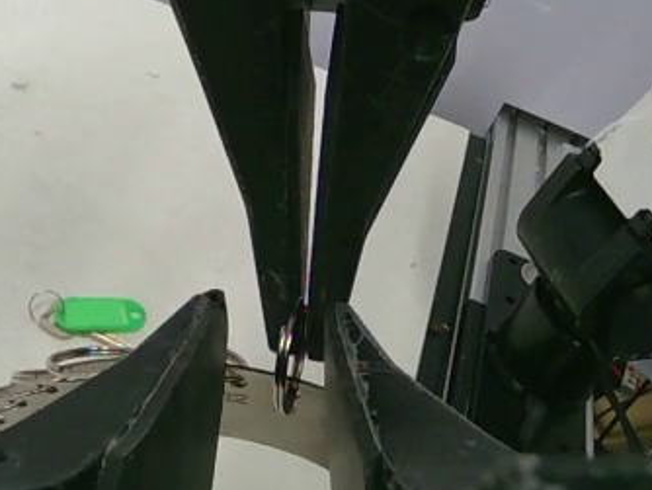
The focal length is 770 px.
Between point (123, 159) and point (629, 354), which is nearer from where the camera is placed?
point (629, 354)

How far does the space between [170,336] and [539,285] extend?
348 mm

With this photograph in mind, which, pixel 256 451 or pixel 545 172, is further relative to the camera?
pixel 545 172

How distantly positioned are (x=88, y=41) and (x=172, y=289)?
9.95 inches

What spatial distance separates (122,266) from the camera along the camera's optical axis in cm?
44.0

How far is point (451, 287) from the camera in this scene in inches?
20.45

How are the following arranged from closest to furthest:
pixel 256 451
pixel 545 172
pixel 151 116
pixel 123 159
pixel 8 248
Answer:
1. pixel 256 451
2. pixel 8 248
3. pixel 123 159
4. pixel 151 116
5. pixel 545 172

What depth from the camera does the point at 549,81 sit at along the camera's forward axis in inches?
26.59

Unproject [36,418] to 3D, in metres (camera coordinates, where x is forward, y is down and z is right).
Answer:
(0.088, 0.020, -0.033)

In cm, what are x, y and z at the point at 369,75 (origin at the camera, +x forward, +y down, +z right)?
(12.1, -2.7, 0.7)

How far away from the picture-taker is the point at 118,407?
0.090m

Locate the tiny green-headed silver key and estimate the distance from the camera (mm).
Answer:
(94, 315), 404 mm

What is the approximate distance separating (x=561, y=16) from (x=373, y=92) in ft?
1.873

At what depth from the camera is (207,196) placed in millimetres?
505

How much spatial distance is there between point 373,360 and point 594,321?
29.8cm

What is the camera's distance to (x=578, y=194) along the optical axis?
1.263 feet

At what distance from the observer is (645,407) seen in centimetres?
49.8

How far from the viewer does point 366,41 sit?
0.117 m
